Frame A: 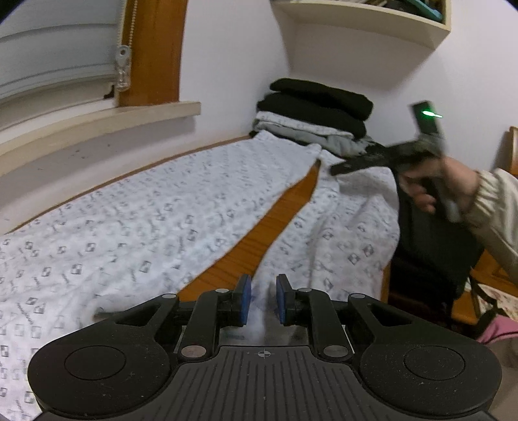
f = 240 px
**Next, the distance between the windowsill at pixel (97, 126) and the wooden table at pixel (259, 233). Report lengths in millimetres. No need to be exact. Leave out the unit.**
271

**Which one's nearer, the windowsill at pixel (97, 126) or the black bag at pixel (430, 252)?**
windowsill

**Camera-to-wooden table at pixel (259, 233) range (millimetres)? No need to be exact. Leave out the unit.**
264

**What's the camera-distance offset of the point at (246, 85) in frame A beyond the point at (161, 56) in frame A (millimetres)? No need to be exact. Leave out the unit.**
278

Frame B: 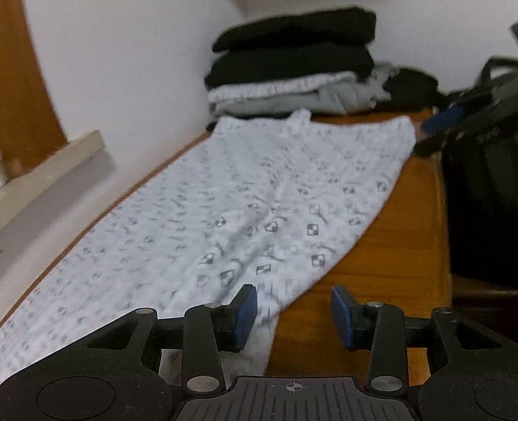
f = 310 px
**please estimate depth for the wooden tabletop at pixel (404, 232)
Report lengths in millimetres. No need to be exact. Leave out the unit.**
220

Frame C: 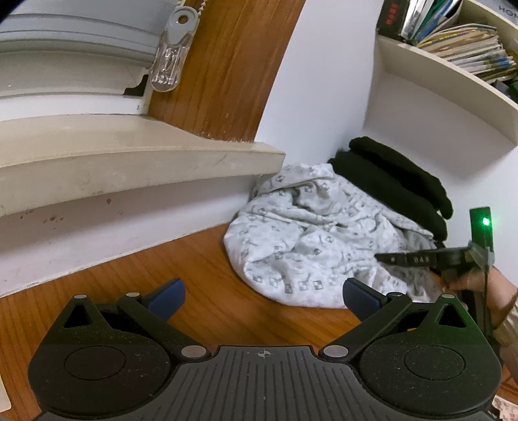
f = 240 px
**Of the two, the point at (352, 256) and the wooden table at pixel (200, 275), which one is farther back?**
point at (352, 256)

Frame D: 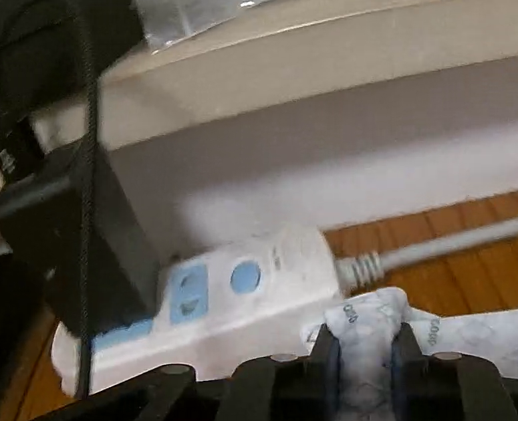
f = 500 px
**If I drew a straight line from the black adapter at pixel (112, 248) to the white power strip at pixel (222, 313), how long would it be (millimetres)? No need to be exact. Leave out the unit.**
46

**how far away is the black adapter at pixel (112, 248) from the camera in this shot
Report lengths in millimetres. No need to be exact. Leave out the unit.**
176

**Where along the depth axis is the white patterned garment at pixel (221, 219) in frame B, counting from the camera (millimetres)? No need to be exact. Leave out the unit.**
302

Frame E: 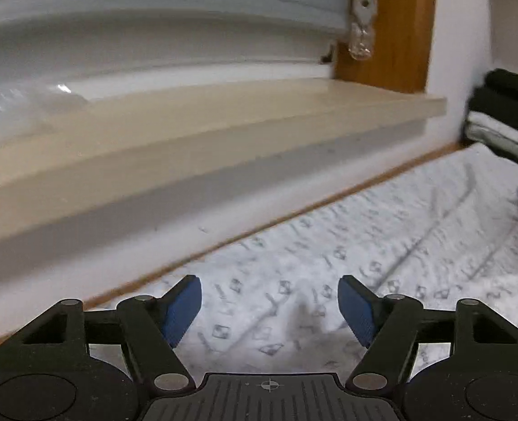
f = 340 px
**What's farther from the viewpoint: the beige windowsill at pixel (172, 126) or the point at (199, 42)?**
point at (199, 42)

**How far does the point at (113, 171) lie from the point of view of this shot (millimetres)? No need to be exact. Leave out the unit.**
148

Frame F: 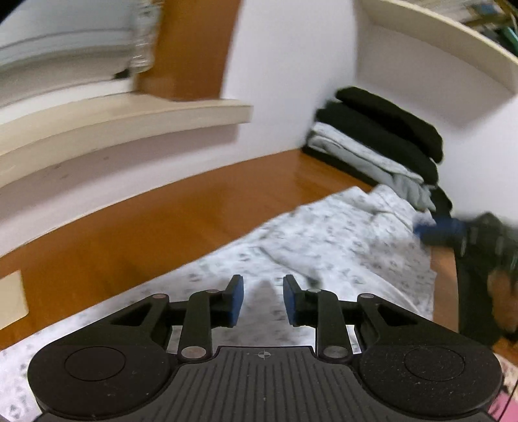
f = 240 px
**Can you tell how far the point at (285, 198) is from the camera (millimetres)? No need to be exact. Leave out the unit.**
358

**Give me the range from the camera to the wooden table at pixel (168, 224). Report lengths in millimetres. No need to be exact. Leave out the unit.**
251

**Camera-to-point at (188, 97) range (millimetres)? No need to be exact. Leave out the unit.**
252

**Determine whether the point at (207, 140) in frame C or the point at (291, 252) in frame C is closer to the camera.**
point at (207, 140) in frame C

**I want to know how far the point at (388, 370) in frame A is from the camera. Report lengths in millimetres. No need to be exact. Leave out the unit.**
47

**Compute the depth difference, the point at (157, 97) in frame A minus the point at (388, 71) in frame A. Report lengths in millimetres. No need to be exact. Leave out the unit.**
-304

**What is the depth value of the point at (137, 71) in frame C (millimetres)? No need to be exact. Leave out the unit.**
190

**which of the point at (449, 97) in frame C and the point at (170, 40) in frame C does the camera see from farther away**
point at (449, 97) in frame C

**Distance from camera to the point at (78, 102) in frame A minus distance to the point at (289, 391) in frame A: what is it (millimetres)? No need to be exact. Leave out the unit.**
259

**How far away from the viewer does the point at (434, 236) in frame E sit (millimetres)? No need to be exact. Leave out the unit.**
287

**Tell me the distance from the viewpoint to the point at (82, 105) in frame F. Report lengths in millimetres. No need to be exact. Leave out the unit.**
201

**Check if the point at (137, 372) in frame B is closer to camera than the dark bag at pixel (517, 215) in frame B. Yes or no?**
yes

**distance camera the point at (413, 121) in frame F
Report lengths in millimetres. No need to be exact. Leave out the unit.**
471

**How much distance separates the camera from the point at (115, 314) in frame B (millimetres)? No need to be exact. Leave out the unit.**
221

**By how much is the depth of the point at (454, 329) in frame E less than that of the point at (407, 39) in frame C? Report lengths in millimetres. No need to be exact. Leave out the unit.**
293

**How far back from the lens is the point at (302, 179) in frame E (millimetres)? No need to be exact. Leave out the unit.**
321

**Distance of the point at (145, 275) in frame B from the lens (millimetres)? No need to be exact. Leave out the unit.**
258

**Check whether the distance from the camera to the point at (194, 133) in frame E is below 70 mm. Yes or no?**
no

